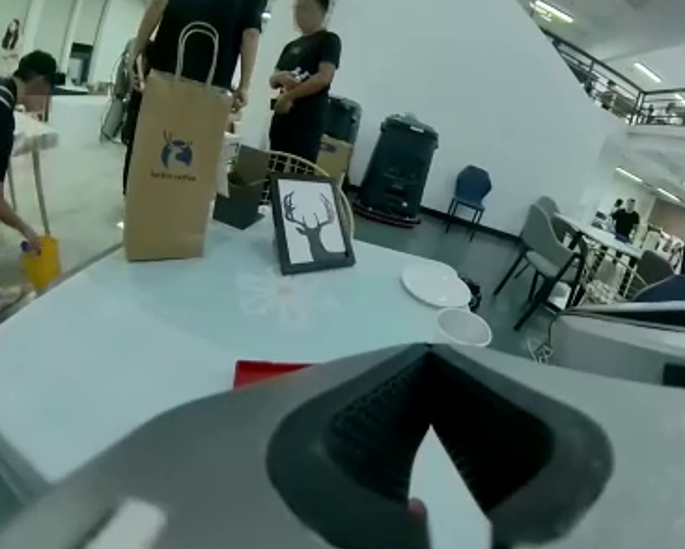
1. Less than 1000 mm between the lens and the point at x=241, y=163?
yes
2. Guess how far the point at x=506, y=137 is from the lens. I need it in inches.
about 102.2 in
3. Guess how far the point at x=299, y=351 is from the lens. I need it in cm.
about 37.8 cm
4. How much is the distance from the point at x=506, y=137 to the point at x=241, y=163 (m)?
about 3.175 m
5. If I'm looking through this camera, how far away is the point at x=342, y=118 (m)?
about 2.339 m
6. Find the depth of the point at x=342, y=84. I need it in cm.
about 264.8 cm
